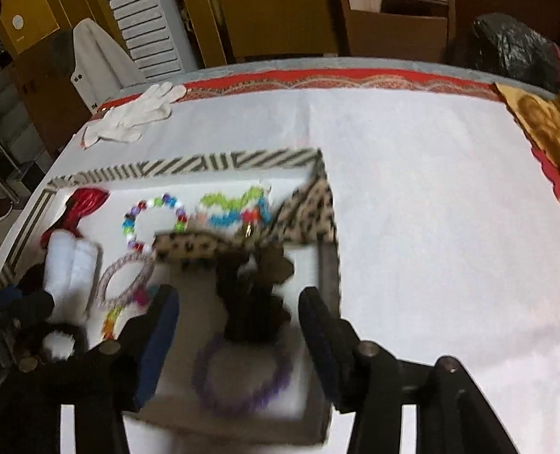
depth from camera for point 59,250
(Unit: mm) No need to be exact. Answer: 196 millimeters
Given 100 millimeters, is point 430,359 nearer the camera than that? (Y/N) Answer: N
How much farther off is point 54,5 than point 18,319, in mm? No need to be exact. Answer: 417 millimeters
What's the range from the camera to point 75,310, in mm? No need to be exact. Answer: 188 millimeters
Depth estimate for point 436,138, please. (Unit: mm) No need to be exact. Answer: 300 millimeters
